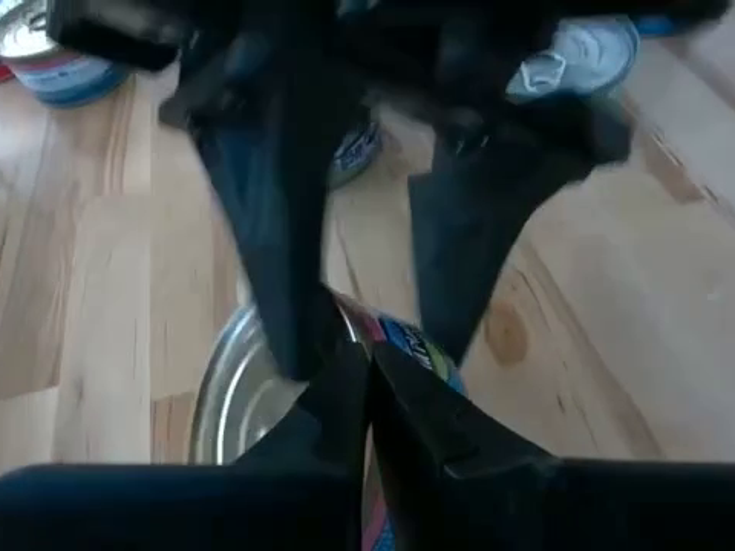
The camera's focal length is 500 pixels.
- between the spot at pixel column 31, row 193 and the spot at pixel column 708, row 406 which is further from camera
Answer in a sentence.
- That would be the spot at pixel column 31, row 193.
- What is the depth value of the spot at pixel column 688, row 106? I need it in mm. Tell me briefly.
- 272 mm or so.
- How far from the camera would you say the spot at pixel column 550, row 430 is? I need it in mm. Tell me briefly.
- Roughly 187 mm.
